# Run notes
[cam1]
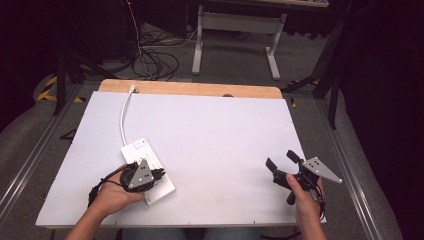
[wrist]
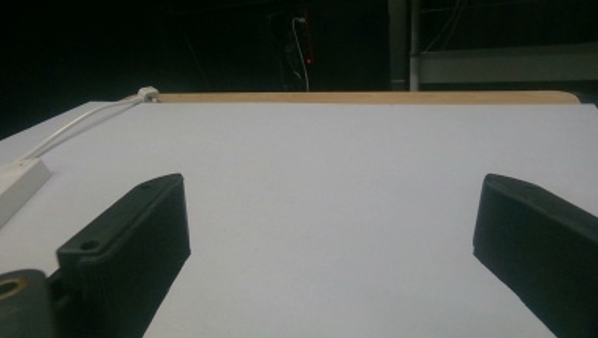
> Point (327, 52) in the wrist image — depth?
2.03 m
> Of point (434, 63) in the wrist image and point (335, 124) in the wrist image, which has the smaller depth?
point (335, 124) in the wrist image
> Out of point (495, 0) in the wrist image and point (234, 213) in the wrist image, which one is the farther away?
point (495, 0) in the wrist image
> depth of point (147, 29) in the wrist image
1.41 m
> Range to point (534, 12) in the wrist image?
1.55 m
